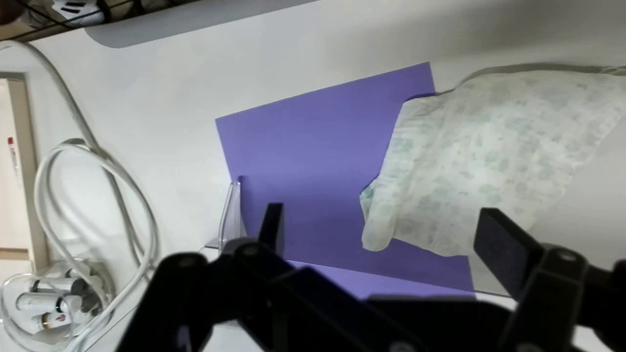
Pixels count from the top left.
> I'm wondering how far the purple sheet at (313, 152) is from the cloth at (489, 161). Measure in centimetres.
19.0 centimetres.
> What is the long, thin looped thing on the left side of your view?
It is a white cable.
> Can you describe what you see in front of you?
I see a white surface with purple sheet material on it, and a pale cloth with a faint green pattern lying partly over the purple on the right. A white cable is looped on the left, near a clear container holding small white cylindrical items. My black gripper shows along the bottom edge.
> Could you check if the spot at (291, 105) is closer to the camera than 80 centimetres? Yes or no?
Yes.
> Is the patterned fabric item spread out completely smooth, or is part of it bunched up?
It is partly bunched, with its left end folded and wrinkled.
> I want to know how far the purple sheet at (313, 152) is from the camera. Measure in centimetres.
42.8 centimetres.
